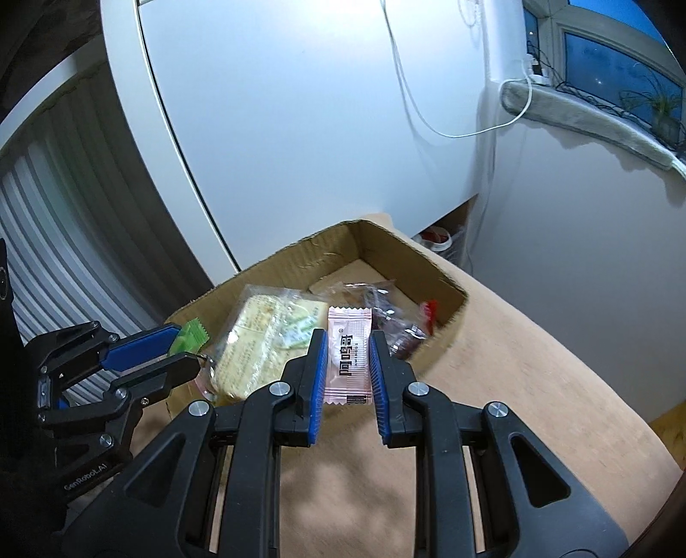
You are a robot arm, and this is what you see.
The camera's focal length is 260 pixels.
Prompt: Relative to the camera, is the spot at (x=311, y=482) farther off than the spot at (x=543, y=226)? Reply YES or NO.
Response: NO.

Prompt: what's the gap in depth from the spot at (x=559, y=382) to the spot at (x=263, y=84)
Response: Approximately 5.6cm.

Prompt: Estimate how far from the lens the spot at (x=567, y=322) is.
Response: Approximately 53.8cm.

